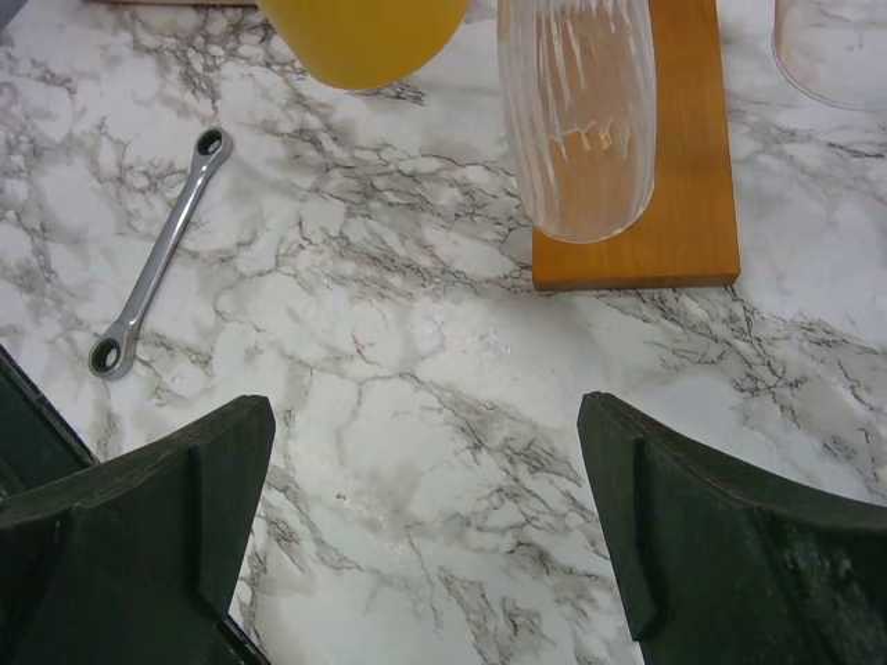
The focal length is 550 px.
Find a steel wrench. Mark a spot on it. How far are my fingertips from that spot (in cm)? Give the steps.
Where the fingertips would meet: at (424, 407), depth ≈ 14.9 cm
Steel wrench: at (112, 353), depth ≈ 44.4 cm
Ahead = object depth − fingertip depth = 44.4 − 14.9 = 29.5 cm
Right of the fingertips ≈ -26.9 cm
Down from the fingertips ≈ -0.4 cm
Distance = √(ahead² + right² + down²) = √(29.5² + (-26.9)² + (-0.4)²) = 39.9 cm
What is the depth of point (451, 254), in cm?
38.6
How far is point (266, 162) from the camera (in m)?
0.46
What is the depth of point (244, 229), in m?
0.44
